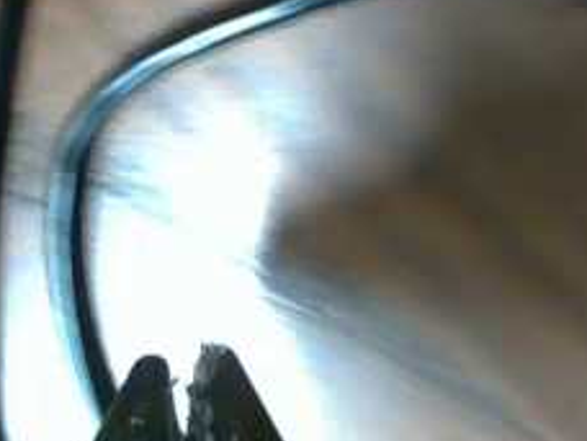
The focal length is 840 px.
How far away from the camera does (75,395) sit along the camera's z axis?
12.6cm

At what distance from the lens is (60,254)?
0.119 metres

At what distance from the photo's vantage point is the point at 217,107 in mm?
110

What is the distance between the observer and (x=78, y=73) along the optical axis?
111mm

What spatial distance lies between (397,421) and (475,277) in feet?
0.075

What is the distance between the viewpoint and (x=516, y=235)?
109 millimetres

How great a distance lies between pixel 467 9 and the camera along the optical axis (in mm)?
102

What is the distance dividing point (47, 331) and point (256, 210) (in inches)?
1.49

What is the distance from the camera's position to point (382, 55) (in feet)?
0.345

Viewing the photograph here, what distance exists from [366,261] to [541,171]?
0.95 inches

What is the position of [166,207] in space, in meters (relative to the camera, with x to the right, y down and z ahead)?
(-0.018, -0.002, 0.115)

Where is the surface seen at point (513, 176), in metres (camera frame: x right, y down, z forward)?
(0.026, -0.006, 0.107)

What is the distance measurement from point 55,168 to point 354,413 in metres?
0.053

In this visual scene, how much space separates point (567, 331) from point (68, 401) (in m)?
0.071

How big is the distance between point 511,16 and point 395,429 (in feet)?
0.184

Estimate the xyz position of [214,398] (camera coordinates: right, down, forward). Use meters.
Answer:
(-0.008, 0.017, 0.083)

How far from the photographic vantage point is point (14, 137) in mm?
115

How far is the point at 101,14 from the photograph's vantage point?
0.356 ft
